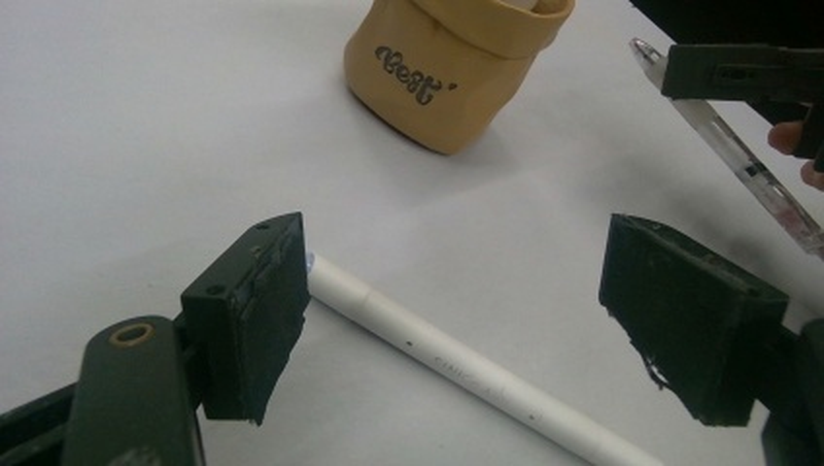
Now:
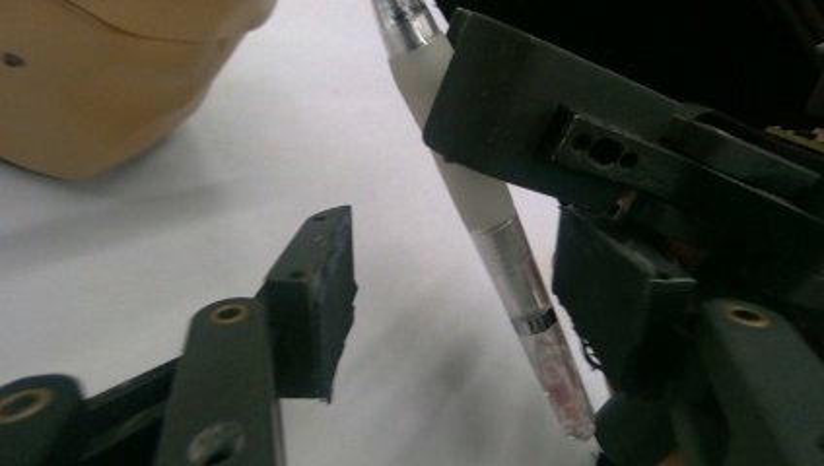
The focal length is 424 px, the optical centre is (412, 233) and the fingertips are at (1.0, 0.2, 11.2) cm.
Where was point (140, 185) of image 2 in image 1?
[479, 156]
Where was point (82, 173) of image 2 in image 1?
[457, 149]
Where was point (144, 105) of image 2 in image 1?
[497, 99]
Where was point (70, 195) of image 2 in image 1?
[449, 164]
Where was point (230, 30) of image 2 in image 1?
[538, 49]
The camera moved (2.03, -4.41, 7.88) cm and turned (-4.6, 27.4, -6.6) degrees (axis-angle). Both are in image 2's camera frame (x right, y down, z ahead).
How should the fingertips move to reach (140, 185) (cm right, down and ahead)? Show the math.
Same point in image 1: (479, 156)
Lens distortion: small
Without the rotation = (479, 156) rotated by (4.6, -27.4, 6.6) degrees = (282, 113)
Shift in x = 282 - 140 = 142 px
Pixels from centre = 282 - 412 = -130 px
Depth = (focal length * move right - pixels from centre * move ahead) / shift = (424 * 2.03 - (-130) * 7.88) / 142 = (860.72 - (-1024.4)) / 142 = 1885.12 / 142 = 13.3 cm
Right of the camera = (x - centre x) * depth / focal length = (140 - 412) * 13.3 / 424 = -8.5 cm
Down from the camera = (y - centre y) * depth / focal length = (185 - 233) * 13.3 / 424 = -1.5 cm
From the fingertips = (right, down, depth) - fingertips = (-8.5, -1.5, 13.3) - (1.0, 0.2, 11.2) = (-9.5, -1.7, 2.1) cm
Would closing now pinch that exact spot? no
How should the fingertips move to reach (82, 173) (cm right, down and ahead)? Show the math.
Same point in image 1: (457, 149)
Lens distortion: small
Without the rotation = (457, 149) rotated by (4.6, -27.4, 6.6) degrees = (258, 100)
Shift in x = 258 - 82 = 176 px
Pixels from centre = 258 - 412 = -154 px
Depth = (focal length * move right - pixels from centre * move ahead) / shift = (424 * 2.03 - (-154) * 7.88) / 176 = (860.72 - (-1213.52)) / 176 = 2074.24 / 176 = 11.8 cm
Right of the camera = (x - centre x) * depth / focal length = (82 - 412) * 11.8 / 424 = -9.2 cm
Down from the camera = (y - centre y) * depth / focal length = (173 - 233) * 11.8 / 424 = -1.7 cm
From the fingertips = (right, down, depth) - fingertips = (-9.2, -1.7, 11.8) - (1.0, 0.2, 11.2) = (-10.2, -1.9, 0.6) cm
Would closing now pinch that exact spot? no
